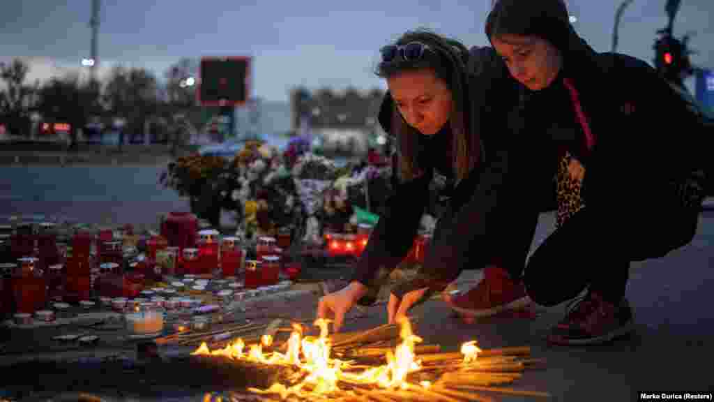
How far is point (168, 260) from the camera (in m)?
5.395
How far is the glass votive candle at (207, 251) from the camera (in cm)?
547.7
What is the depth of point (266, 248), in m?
5.375
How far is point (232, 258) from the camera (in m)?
5.410
